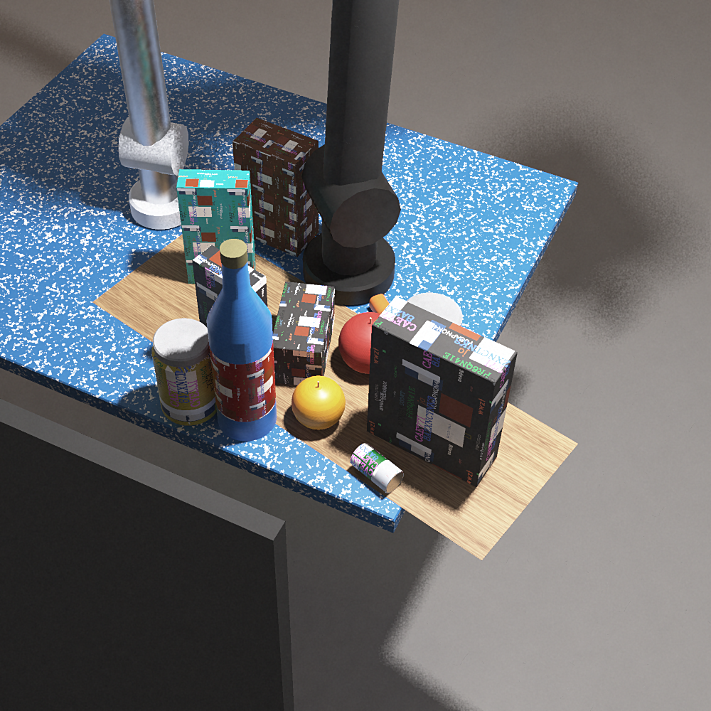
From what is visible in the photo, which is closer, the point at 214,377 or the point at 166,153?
the point at 214,377

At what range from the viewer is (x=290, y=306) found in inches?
58.93

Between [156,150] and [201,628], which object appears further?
[156,150]

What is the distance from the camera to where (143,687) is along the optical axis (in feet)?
4.174

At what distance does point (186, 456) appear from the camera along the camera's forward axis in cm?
235.7

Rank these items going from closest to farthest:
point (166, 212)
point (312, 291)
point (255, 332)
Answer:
point (255, 332)
point (312, 291)
point (166, 212)

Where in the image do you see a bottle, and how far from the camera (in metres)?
(242, 351), 1.310 metres

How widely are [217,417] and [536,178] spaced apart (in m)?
0.677

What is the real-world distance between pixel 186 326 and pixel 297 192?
0.291 m

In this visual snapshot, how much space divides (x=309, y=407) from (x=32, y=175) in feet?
2.195

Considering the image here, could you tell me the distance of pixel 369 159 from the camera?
1.441 metres

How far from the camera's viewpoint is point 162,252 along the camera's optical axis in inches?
65.43

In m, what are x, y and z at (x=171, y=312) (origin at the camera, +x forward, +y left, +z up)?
(1.583, 0.257, 0.060)

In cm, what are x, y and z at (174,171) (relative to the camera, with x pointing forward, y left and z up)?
(161.8, 25.8, 26.2)

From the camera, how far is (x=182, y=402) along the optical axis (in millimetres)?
1411

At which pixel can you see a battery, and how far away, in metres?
[377,468], 1.379 metres

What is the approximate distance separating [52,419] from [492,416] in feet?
4.491

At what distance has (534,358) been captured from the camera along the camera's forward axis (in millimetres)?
2555

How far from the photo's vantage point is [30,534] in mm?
1106
